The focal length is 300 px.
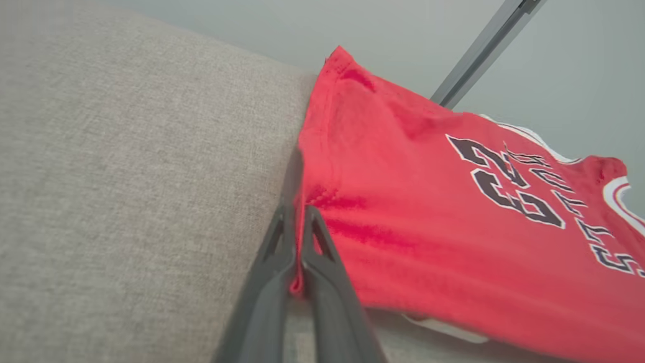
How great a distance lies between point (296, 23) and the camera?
51.4 centimetres

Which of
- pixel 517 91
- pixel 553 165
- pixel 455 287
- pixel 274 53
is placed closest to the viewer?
pixel 455 287

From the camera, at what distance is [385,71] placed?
1.913 feet

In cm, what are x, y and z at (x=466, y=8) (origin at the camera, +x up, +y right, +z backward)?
(28.8, 23.9, -51.7)

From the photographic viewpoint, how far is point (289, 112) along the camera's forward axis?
0.215 meters

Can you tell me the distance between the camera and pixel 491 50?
0.582m

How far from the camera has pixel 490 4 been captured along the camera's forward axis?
516 millimetres

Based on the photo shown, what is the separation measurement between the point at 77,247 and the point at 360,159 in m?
0.148

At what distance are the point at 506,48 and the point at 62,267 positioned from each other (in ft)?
2.299

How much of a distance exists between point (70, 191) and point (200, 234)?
54 mm

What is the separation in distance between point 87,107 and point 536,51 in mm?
707

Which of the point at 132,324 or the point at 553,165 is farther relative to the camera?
the point at 553,165

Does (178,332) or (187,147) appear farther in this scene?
(187,147)

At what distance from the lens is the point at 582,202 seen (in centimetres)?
28.9

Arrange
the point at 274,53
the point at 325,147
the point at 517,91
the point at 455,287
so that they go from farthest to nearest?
1. the point at 517,91
2. the point at 274,53
3. the point at 325,147
4. the point at 455,287

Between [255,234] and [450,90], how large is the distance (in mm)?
609

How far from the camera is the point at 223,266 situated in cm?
11.7

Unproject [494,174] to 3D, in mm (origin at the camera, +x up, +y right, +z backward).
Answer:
(5, 140, -254)

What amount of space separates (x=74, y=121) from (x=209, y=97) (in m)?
0.076

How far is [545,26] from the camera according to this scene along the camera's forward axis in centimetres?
55.0

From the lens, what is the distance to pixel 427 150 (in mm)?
241

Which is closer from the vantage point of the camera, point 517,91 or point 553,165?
point 553,165

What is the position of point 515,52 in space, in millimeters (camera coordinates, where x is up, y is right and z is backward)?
(241, 360, -582)
